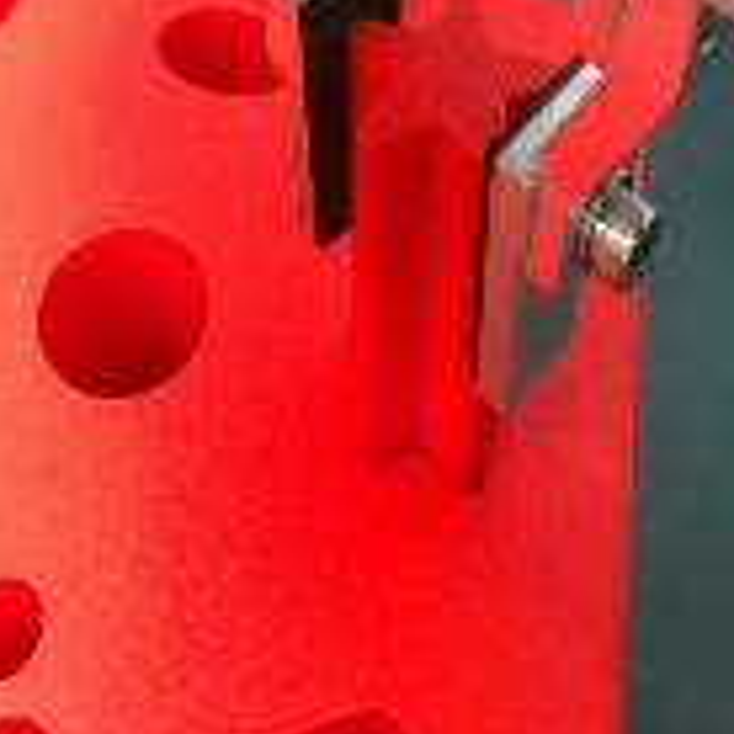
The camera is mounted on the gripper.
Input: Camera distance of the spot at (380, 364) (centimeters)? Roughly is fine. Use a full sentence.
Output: The distance between the camera and the spot at (380, 364) comes out to 15cm.
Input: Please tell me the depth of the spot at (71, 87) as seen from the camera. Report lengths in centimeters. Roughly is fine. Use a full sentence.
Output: Along the camera's viewing axis, the spot at (71, 87) is 21cm out.
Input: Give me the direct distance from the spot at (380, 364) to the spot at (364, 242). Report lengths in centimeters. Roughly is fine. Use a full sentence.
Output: Taking depth into account, the spot at (380, 364) and the spot at (364, 242) are 2cm apart.
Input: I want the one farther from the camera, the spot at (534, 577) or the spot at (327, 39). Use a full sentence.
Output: Looking at the spot at (534, 577) and the spot at (327, 39), the one further back is the spot at (534, 577).
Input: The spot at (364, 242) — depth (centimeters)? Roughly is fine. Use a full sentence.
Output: From the viewpoint of this photo, the spot at (364, 242) is 13cm away.
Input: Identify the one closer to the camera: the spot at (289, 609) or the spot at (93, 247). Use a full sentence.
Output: The spot at (289, 609) and the spot at (93, 247) differ in depth, and the closer of them is the spot at (289, 609).
